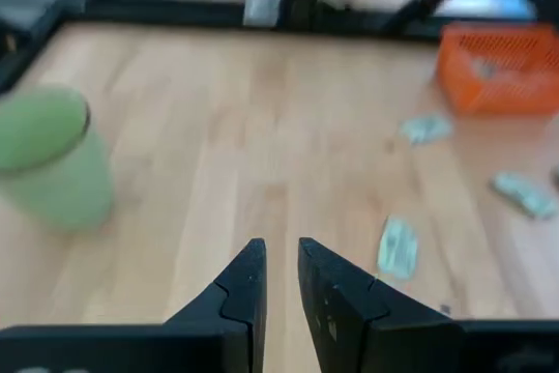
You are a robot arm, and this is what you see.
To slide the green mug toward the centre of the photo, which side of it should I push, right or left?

Left

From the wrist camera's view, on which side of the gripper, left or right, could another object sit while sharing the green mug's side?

Left

